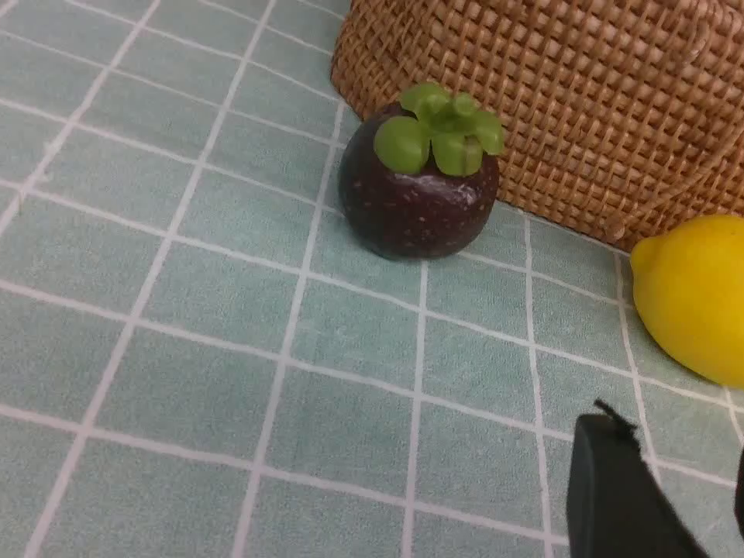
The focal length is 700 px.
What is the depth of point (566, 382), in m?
0.28
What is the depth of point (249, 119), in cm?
31.0
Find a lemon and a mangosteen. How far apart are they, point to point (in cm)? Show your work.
Lemon: pixel (741, 303), depth: about 27.0 cm
Mangosteen: pixel (420, 181), depth: about 25.1 cm
Difference in the image plane: about 13.1 cm
Depth difference = 27.0 - 25.1 = 1.9 cm
Total distance = sqrt(difference in the image plane^2 + depth difference^2) = sqrt(13.1^2 + 1.9^2) = 13.2 cm
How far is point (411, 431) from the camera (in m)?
0.23
